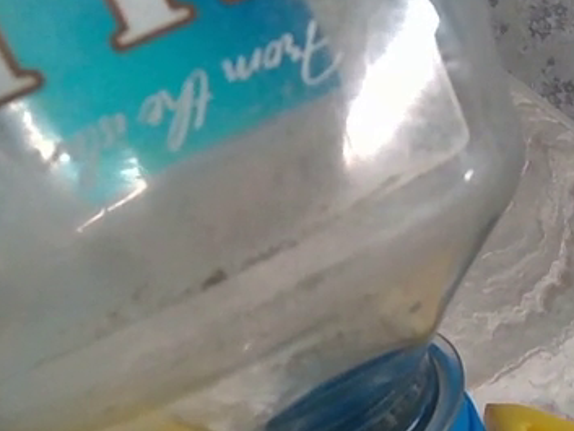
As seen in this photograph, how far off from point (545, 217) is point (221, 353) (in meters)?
0.525

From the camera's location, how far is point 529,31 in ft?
2.143

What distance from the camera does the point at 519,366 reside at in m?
0.449

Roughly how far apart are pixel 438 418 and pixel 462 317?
1.338 ft

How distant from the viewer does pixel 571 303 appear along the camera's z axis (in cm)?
48.8

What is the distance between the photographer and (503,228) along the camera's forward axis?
1.680 feet

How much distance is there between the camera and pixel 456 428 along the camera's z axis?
7.1 centimetres

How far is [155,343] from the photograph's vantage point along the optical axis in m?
0.055

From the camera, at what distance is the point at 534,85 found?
688 mm

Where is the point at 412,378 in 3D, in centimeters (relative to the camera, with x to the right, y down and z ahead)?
(1.4, 1.8, 7.0)

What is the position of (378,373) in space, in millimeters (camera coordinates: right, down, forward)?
(10, 16, 66)

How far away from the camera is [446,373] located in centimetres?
7.5

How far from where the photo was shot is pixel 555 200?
1.781ft

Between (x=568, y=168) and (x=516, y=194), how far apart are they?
7.6 centimetres

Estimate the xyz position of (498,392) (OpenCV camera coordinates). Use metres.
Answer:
(0.147, 0.124, 0.434)
